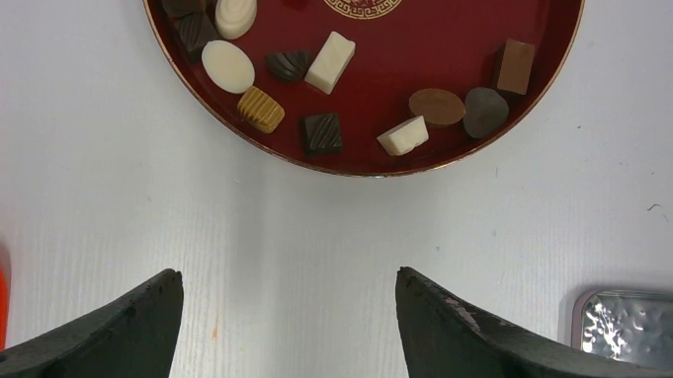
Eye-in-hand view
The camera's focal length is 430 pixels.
- In a left-right mirrored copy of this photo, which side shows the shiny tin lid, left or right? Return JSON.
- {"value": "left"}
- For a person standing where the camera is and facing the same way, which hand, left or right, is farther from the red plate seen at x=452, y=35? Return JSON.
- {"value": "left"}
- To approach the shiny tin lid from its side facing toward the gripper, should you come in from the left or right, in the camera's view? Return JSON.
- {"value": "left"}
